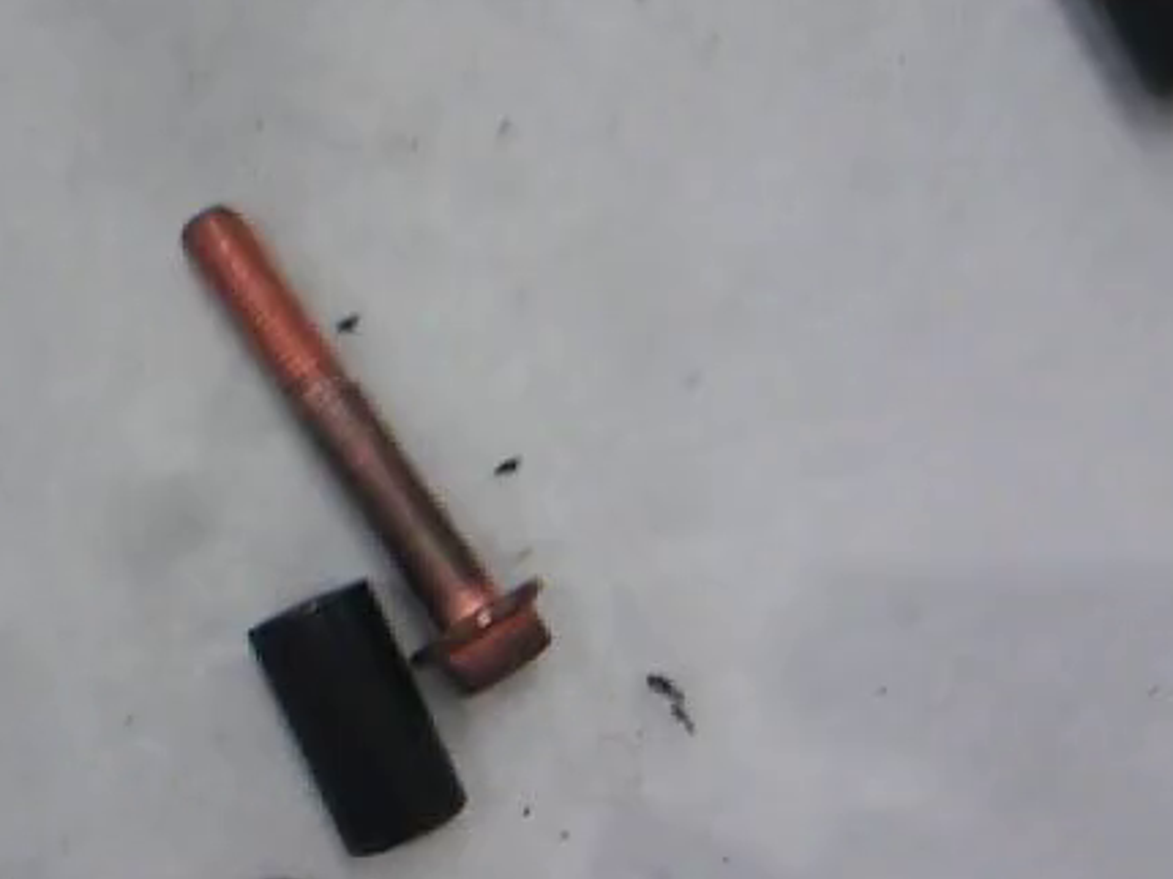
From the viewpoint of this photo, the black sleeve is 7.0 inches away.
The span of the black sleeve along its longest direction is 1.4 inches.
The span of the black sleeve from edge to edge is 0.7 inches.
